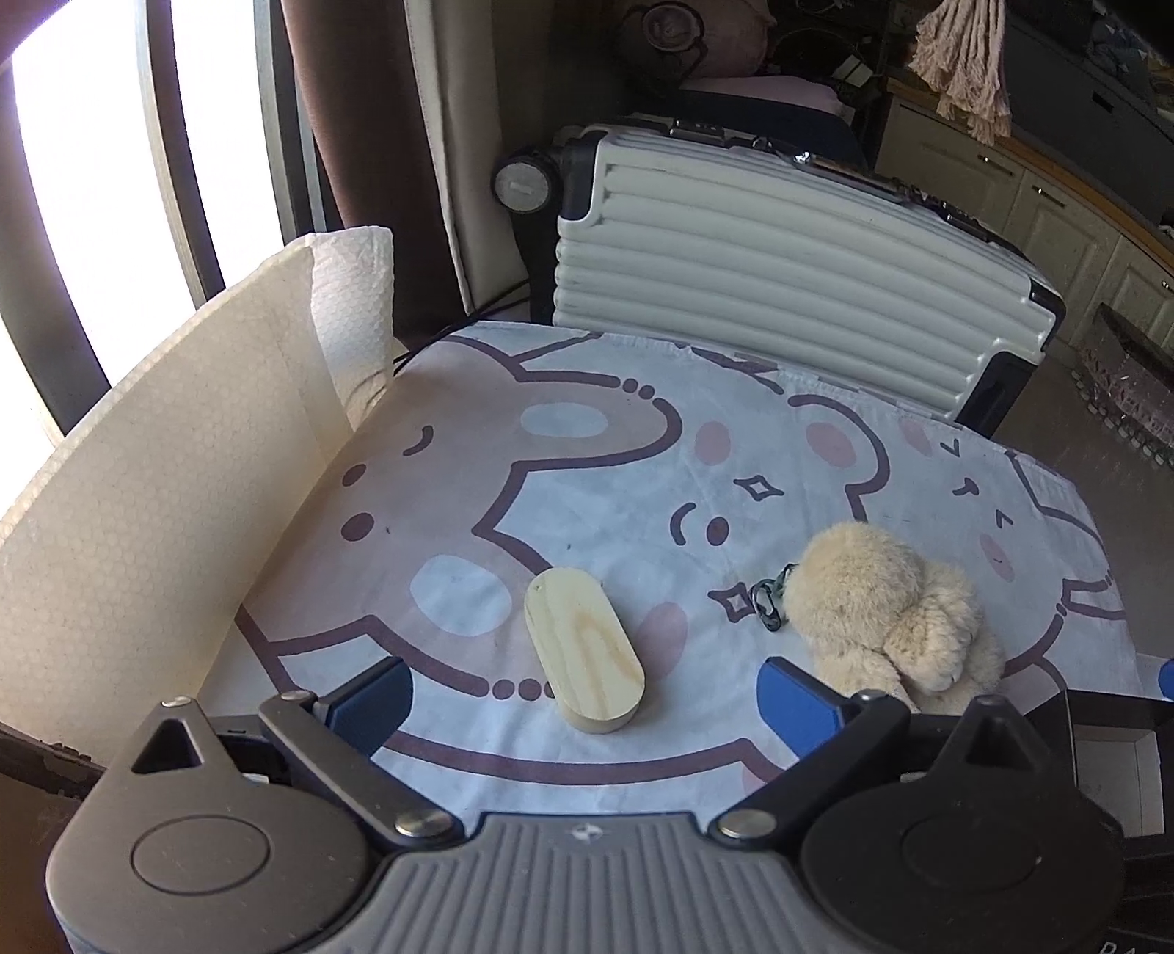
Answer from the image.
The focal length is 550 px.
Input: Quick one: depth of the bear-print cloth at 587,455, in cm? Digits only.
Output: 39.3
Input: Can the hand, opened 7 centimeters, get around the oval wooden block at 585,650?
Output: yes
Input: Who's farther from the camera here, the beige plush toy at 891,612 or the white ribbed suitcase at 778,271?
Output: white ribbed suitcase
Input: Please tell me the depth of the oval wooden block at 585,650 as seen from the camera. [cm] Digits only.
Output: 27.6
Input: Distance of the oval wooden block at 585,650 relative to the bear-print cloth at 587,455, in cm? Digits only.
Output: 16.5
